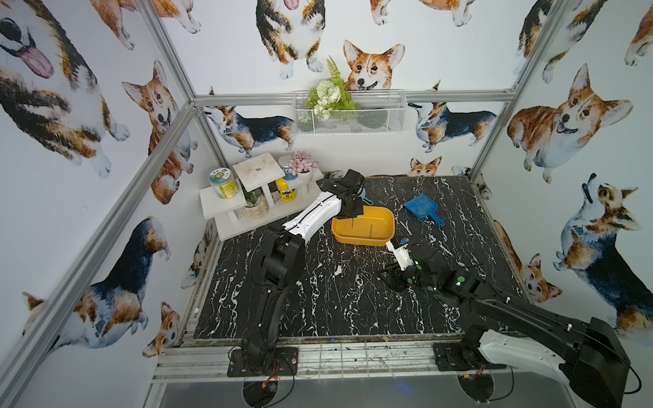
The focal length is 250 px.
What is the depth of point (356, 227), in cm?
105.0
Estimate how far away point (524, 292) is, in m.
0.930
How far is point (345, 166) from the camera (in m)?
1.238
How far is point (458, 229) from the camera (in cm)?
105.2
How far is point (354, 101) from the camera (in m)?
0.939
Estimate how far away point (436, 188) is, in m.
1.207
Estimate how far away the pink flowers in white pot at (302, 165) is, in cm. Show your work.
Edges: (295, 175), (310, 155)
True size: about 9.4 cm
Size in the image = sqrt((310 - 295)^2 + (175 - 155)^2) = 25 px
Depth = focal length * true size / size in the image = 250 * 9.4 / 25 = 94.0 cm
